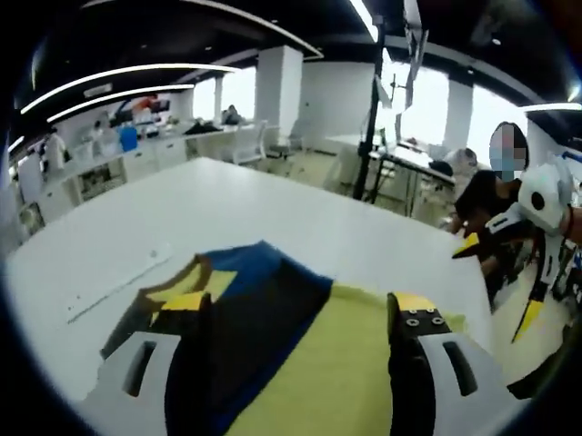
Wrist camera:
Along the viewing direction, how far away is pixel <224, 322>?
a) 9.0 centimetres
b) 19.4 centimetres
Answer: b) 19.4 centimetres
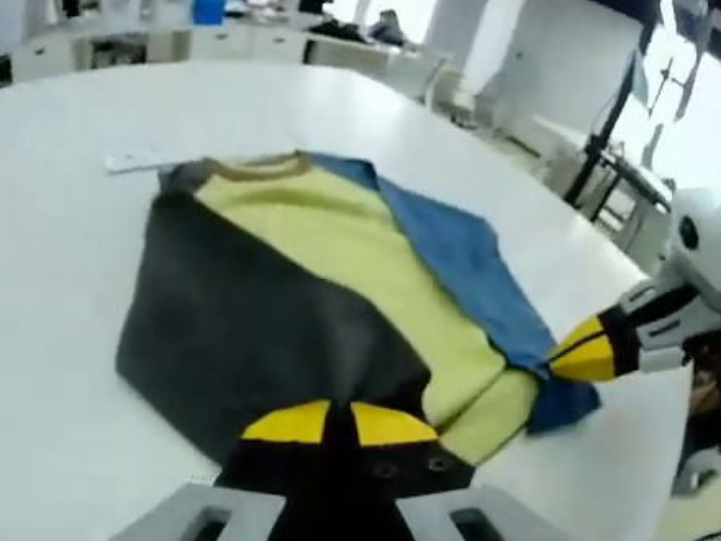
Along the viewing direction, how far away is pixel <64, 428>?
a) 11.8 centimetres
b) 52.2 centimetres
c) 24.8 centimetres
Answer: a) 11.8 centimetres
